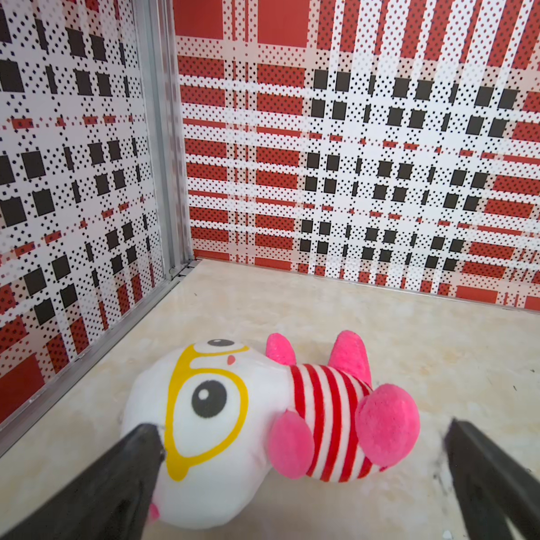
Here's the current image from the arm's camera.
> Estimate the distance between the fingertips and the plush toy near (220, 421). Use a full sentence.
The plush toy near (220, 421) sits 9.8 cm from the gripper's fingertips.
